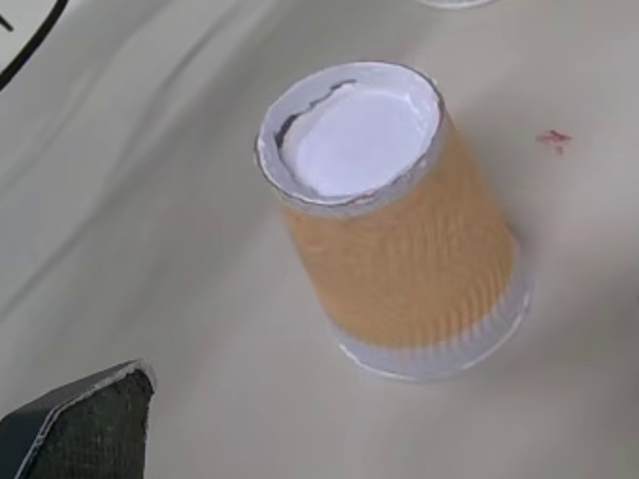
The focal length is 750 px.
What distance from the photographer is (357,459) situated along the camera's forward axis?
234 millimetres

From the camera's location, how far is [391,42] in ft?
1.159

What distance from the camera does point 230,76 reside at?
37.8 centimetres

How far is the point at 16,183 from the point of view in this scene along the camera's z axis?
0.388 meters

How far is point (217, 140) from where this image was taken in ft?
1.157

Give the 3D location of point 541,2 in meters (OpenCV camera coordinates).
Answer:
(0.098, -0.104, 0.337)

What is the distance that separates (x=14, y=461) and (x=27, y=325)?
273 millimetres

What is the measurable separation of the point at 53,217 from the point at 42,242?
0.048 feet

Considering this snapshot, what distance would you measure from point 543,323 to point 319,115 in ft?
0.330

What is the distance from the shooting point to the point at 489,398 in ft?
0.764

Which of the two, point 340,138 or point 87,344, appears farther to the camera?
point 87,344

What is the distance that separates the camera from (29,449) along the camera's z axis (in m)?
0.069

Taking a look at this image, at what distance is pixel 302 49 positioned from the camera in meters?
0.371

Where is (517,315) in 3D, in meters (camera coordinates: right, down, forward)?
(0.065, 0.025, 0.242)

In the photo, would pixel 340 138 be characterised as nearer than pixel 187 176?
Yes

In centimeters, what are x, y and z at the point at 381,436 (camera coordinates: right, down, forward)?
(2.0, 6.4, 23.6)

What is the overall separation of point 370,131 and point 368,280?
0.133 feet

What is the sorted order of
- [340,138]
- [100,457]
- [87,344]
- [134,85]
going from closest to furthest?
[100,457] < [340,138] < [87,344] < [134,85]

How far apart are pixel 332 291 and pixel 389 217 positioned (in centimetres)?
3.5

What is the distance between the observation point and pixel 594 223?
25.8 centimetres

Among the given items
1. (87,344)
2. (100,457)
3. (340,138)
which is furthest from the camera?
(87,344)

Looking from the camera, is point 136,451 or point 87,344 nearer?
point 136,451
